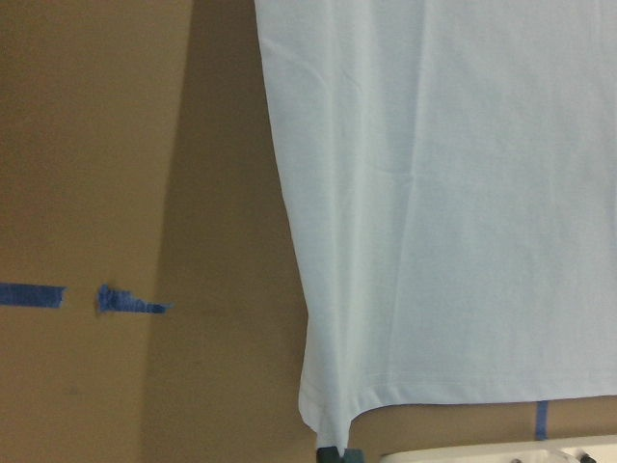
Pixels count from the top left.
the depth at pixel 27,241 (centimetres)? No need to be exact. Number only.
20

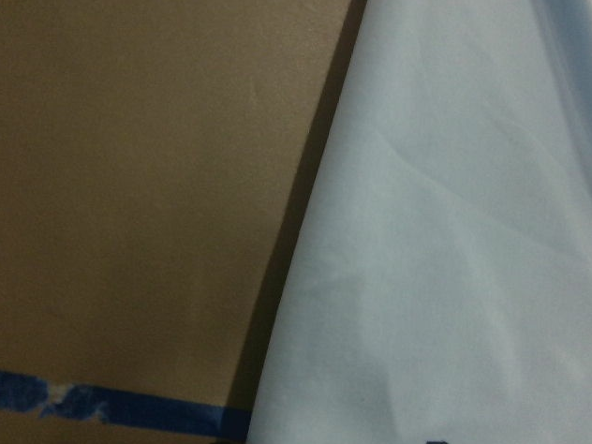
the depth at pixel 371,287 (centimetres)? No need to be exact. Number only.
18

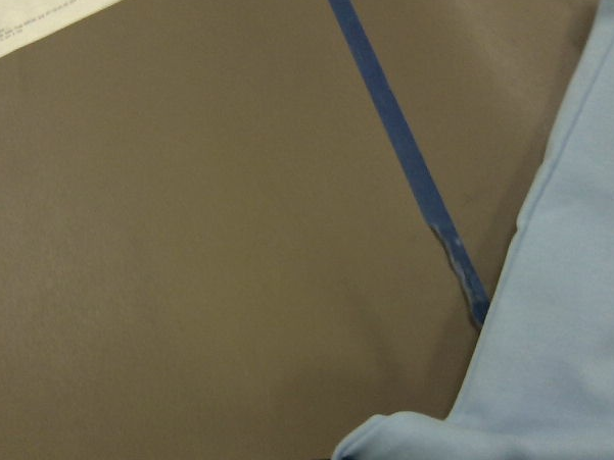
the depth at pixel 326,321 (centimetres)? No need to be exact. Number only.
20

